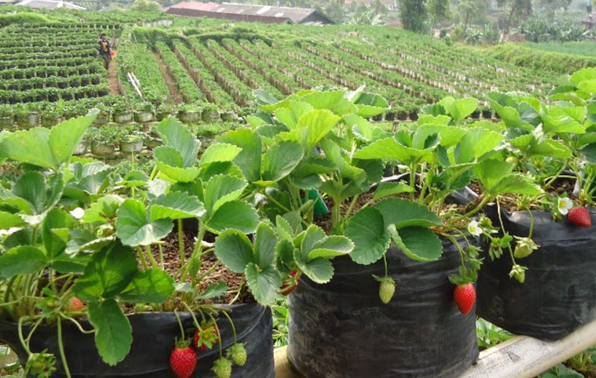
Input: What's the camera's distance to the green leaf at x=110, y=330, in cm?
Output: 99 centimeters.
Input: Find the distance between the plant stem at x=181, y=241 and the green leaf at x=110, y=330. (in cm)
Output: 13 centimeters.
Input: Estimate, in the real 3D scene, the distance from the surface at x=162, y=226 to the surface at x=417, y=226. (in cm)
Output: 30 centimeters.
Input: What distance is the surface at x=545, y=165 from the camera at, in cm?
Output: 111 centimeters.
Input: Measure the surface at x=545, y=165 to the surface at x=187, y=305, straight line. (in cm)
Output: 48 centimeters.
Input: Need depth of the plant stem at x=181, y=241 from the camera. (in cm)
Output: 102 centimeters.
Input: Say the depth of the surface at x=162, y=226. (in cm)
Output: 99 centimeters.
